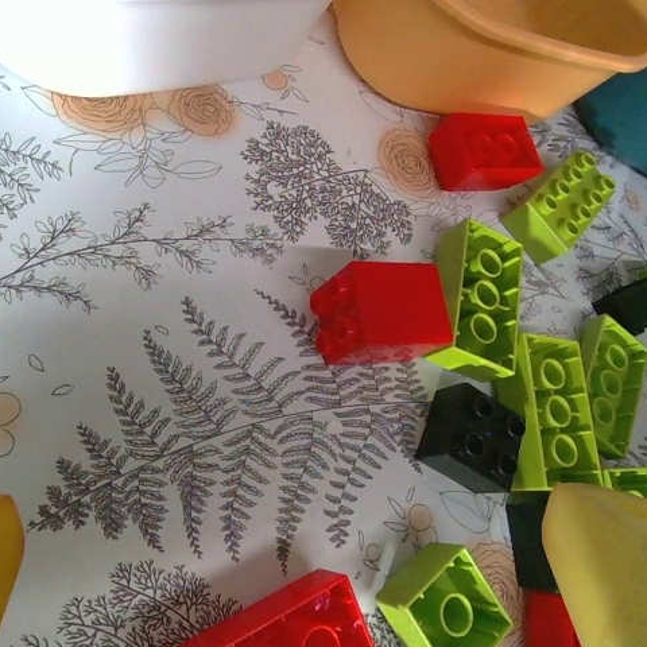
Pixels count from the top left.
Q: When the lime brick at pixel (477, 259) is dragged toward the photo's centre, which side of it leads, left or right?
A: Left.
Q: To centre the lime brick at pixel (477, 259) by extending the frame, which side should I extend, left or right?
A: Right.
